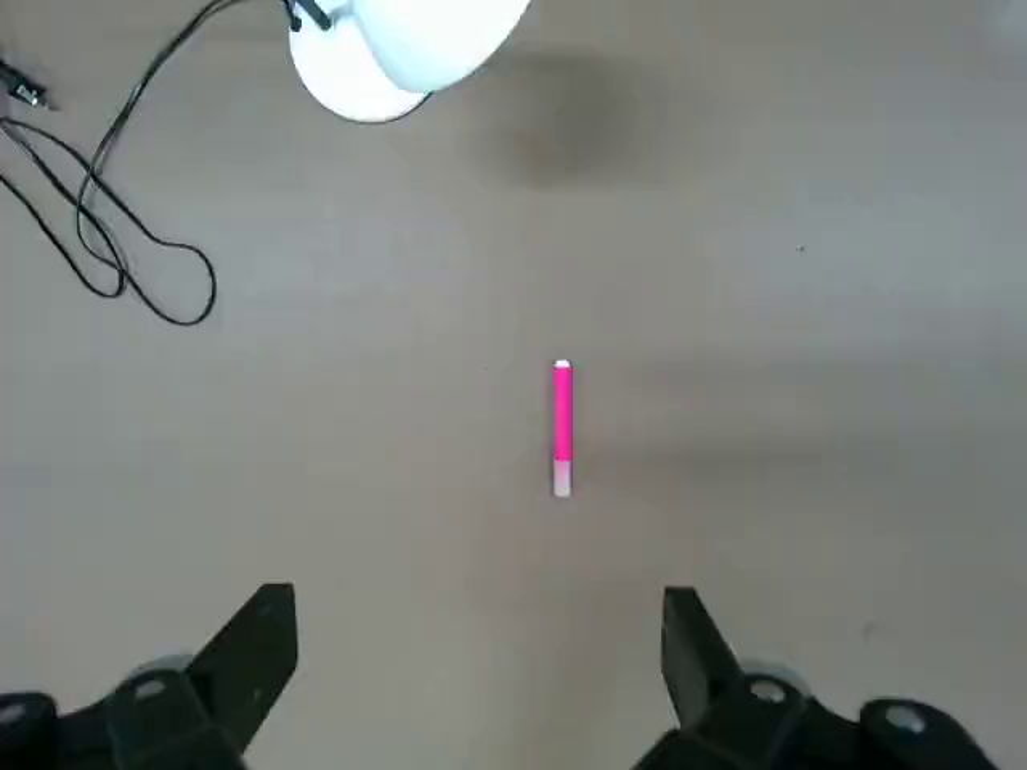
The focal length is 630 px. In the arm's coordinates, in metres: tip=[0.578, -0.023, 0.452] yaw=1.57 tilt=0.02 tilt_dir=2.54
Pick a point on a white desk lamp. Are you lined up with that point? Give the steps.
White desk lamp: at (411, 40)
Where the gripper would land: (509, 395)
Offset right in the picture ≈ -0.044 m
Offset up in the picture ≈ 0.208 m
Picture right, in the arm's axes = (cos(yaw), sin(yaw)) = (cos(1.57), sin(1.57)) = (0.001, 1.000)
Picture up, in the arm's axes = (-sin(yaw), cos(yaw)) = (-1.000, 0.001)
Move = offset right × picture right + offset up × picture up = -0.044 × (0.001, 1.000) + 0.208 × (-1.000, 0.001) = (-0.208, -0.044) m
Goal = tip + move = (0.578, -0.023) + (-0.208, -0.044) = (0.370, -0.067) m
Distance to move = √((-0.208)² + (-0.044)²) = 0.213 m
Lined up (within 0.02 m)? 0.213 ≥ 0.02, so no
